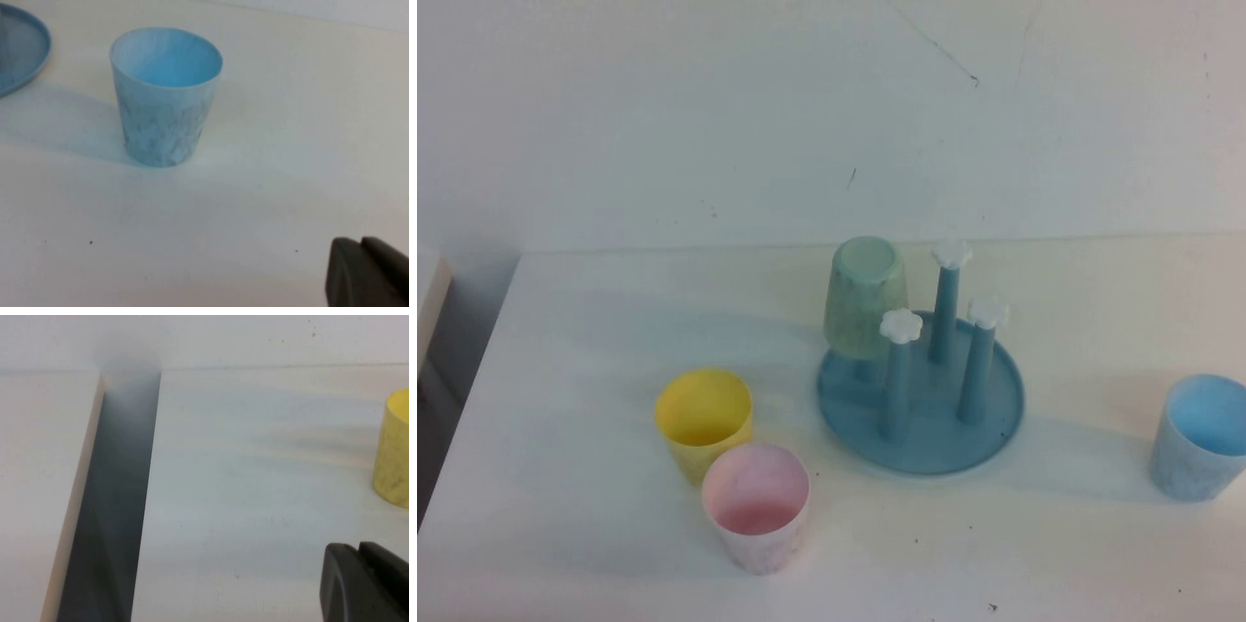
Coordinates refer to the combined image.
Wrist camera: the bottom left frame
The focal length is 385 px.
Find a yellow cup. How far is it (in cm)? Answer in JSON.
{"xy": [394, 452], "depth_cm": 31.3}
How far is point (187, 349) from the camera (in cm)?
57.7
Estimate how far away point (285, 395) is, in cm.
52.1
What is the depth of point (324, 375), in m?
0.564
